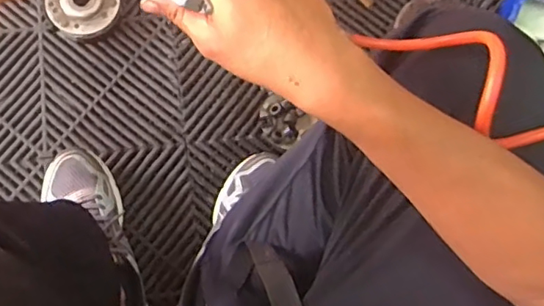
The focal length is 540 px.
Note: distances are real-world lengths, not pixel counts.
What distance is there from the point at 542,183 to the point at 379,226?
0.12 m

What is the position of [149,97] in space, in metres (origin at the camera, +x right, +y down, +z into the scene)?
(-0.184, -0.082, 0.779)

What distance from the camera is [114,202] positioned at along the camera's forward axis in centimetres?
70.3

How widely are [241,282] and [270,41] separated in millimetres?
333

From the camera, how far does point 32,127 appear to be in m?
0.73

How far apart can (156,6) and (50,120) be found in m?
0.45

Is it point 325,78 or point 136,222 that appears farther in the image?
point 136,222

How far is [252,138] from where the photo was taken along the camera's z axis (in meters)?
0.79

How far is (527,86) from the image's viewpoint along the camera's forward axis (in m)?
0.47

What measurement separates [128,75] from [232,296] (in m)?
0.36

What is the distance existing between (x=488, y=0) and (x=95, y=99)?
62.9 centimetres

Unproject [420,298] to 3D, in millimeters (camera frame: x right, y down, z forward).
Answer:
(106, 107, 452)

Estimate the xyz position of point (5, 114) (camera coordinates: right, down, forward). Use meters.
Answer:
(-0.388, -0.052, 0.729)

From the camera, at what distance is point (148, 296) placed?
28.89 inches

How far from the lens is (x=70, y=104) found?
75.2 cm

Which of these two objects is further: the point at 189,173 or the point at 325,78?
the point at 189,173

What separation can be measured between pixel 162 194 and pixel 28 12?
34.7cm

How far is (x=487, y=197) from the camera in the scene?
38.2 centimetres

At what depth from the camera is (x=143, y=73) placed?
0.78 m

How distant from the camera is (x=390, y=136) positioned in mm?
356
